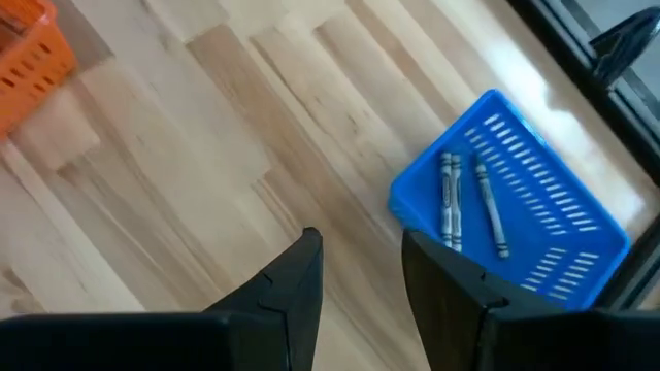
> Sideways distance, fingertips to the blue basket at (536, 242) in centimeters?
From here, 15.9 cm to the right.
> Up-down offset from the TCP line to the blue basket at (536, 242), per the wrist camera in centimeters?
Around 8.9 cm down, I think.
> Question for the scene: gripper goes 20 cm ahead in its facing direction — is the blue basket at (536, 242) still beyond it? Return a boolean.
false
